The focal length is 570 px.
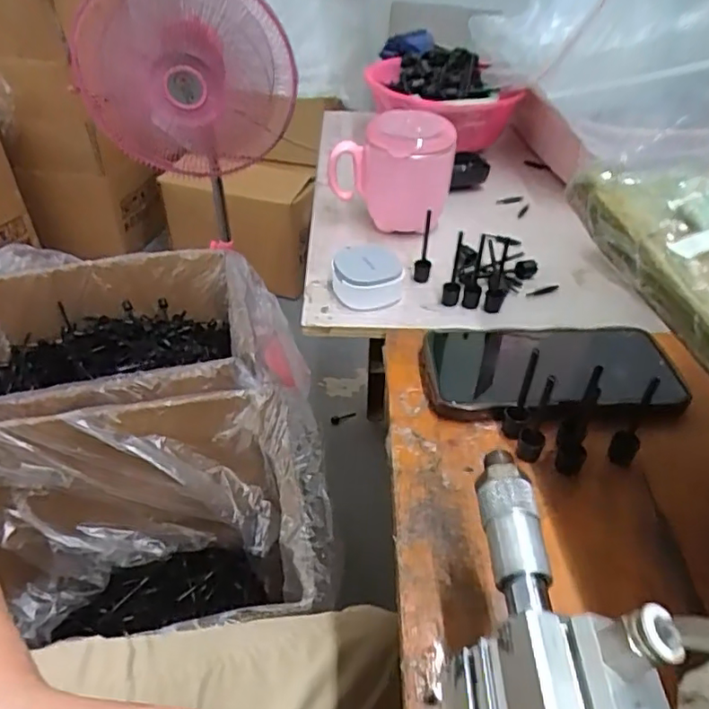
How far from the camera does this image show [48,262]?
39.40 inches

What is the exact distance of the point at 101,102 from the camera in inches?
37.83

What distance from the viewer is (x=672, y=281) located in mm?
239

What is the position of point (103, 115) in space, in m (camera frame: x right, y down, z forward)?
(-0.425, -0.405, 0.970)

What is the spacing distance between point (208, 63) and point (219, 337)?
0.465 meters

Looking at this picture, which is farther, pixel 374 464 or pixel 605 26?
pixel 374 464

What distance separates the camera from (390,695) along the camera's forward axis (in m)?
0.408

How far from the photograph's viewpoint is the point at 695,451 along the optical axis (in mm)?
352

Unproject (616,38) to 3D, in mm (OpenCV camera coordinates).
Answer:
(188, -227, 411)

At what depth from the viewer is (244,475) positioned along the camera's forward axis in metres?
0.782

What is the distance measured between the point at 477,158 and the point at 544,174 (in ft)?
0.317

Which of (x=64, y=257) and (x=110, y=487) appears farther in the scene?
(x=64, y=257)

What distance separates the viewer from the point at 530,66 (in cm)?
57.8

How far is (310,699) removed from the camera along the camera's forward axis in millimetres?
402

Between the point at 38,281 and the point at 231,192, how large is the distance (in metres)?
0.600

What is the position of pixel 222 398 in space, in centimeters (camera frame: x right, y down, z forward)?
(-17.2, 5.7, 74.6)

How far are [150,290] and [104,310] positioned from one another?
8.6cm

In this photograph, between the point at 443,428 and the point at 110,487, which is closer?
the point at 443,428

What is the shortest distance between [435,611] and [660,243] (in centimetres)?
19.9

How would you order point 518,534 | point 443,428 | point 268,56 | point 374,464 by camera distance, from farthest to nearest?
point 374,464 > point 268,56 > point 443,428 > point 518,534

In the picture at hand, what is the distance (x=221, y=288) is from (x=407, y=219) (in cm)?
54.6

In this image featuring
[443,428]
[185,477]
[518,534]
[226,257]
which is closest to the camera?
[518,534]

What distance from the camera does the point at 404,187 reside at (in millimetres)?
526
